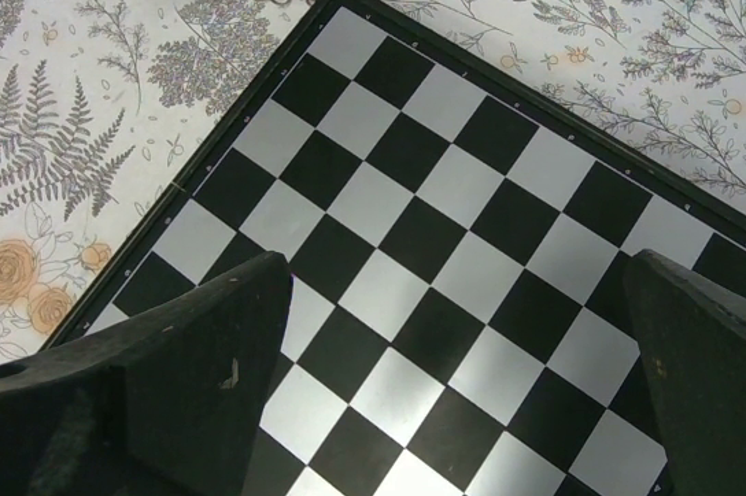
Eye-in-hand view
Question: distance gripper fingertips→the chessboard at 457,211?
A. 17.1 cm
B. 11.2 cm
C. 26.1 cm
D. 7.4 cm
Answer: A.

